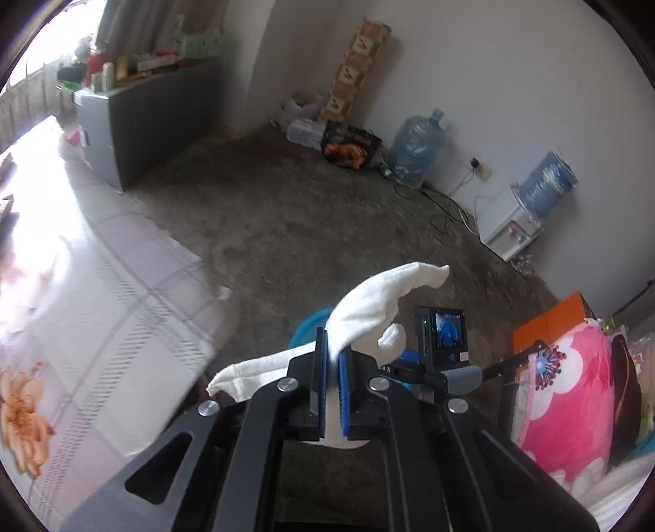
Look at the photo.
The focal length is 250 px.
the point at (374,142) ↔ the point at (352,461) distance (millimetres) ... 1267
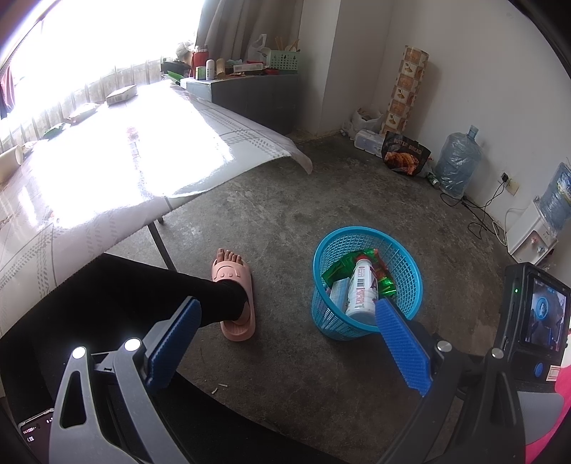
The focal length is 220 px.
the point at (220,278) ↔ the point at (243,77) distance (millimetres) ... 873
